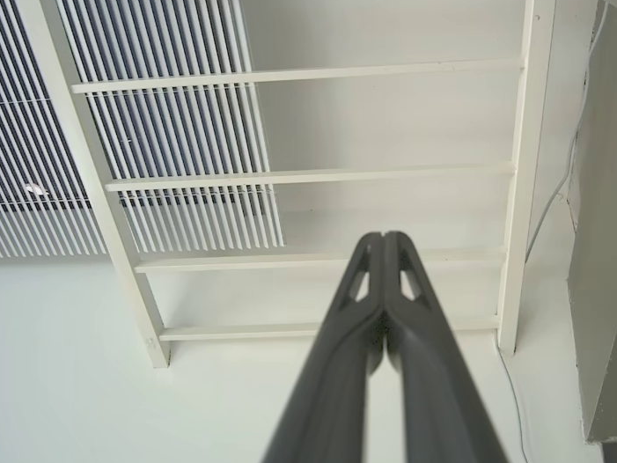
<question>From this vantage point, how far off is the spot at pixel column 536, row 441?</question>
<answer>91 cm.</answer>
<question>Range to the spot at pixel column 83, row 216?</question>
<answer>118 cm.</answer>
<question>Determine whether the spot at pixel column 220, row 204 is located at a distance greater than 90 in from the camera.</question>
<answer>No.</answer>
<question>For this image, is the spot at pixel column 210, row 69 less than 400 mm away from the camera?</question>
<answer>No.</answer>
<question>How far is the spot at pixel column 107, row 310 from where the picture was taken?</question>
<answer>119 cm.</answer>
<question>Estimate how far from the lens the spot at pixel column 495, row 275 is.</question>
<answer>100 cm.</answer>
